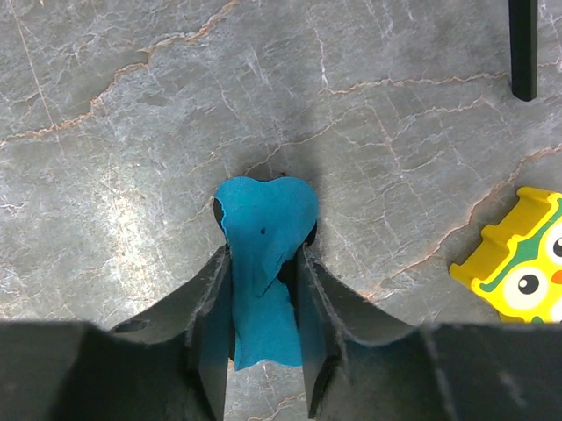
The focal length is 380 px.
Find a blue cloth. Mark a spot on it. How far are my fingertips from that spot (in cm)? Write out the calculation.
Where the fingertips would meet: pixel (265, 254), depth ≈ 15.0 cm
Blue cloth: pixel (270, 208), depth ≈ 13.2 cm
Ahead = object depth − fingertip depth = 13.2 − 15.0 = -1.8 cm
Right of the fingertips ≈ 0.2 cm
Down from the fingertips ≈ -1.8 cm
Distance = √(ahead² + right² + down²) = √((-1.8)² + 0.2² + (-1.8)²) = 2.6 cm
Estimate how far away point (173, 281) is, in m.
0.16
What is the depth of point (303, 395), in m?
0.17
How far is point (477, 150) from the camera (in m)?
0.15
